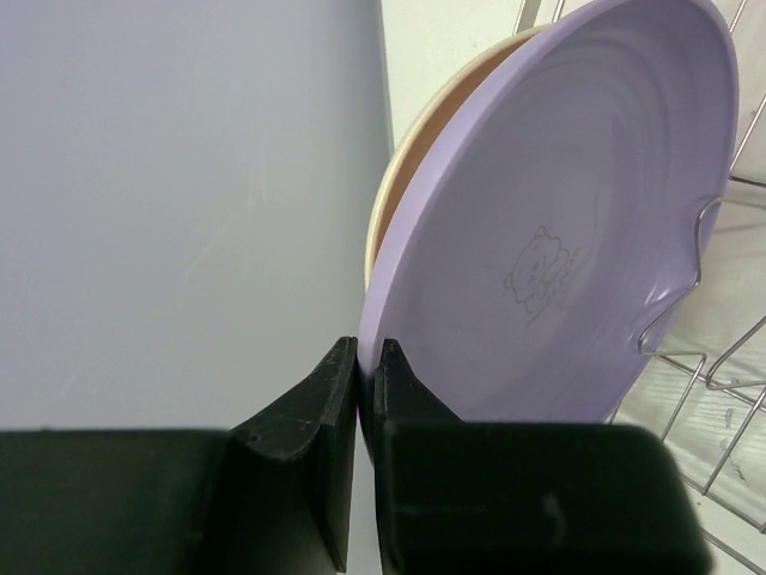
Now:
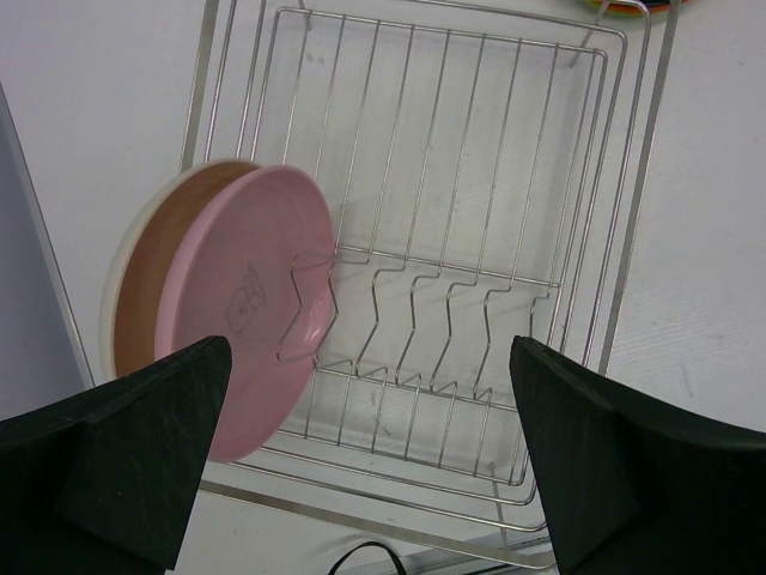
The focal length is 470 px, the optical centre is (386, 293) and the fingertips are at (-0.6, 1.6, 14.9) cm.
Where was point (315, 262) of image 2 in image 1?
[680, 199]
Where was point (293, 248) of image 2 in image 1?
[641, 180]
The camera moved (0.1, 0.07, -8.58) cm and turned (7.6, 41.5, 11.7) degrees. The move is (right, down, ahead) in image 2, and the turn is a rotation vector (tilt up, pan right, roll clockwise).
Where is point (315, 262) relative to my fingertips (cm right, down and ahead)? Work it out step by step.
Same point in image 1: (680, 199)
Lens distortion: small, but the parallax is too slight for a reliable depth
Depth: about 39.4 cm
Right of the camera = (x - centre x) * depth / focal length = (315 - 386) * 39.4 / 470 = -6.0 cm
Down from the camera = (y - centre y) * depth / focal length = (262 - 293) * 39.4 / 470 = -2.6 cm
From the fingertips = (right, down, depth) - fingertips = (-6.0, -2.6, 39.4) - (-0.6, 1.6, 14.9) = (-5.4, -4.2, 24.5) cm
If I closed now, would that point be between the fingertips? no
